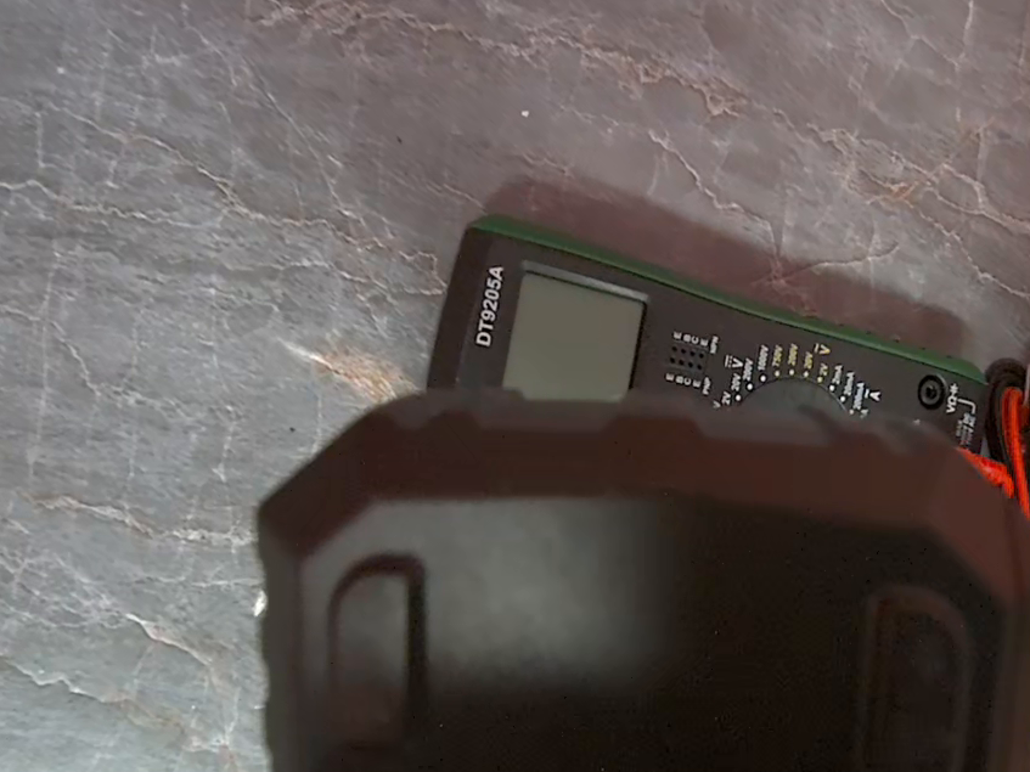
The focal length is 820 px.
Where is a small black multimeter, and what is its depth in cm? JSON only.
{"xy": [568, 320], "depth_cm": 22.1}
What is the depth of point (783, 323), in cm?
23.7
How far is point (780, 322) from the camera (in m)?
0.237
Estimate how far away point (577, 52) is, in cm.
24.4
